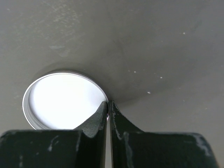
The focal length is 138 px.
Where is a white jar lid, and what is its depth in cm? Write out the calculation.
Pixel: (64, 99)
Edge pixels: (22, 100), (107, 100)
Size in the image = 107 - 22 = 85 px
True size: about 8.5 cm
Depth = focal length * true size / size in the image = 138 * 8.5 / 85 = 13.8 cm
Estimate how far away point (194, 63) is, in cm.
13.9
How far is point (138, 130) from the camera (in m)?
0.077
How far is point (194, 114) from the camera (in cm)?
17.0
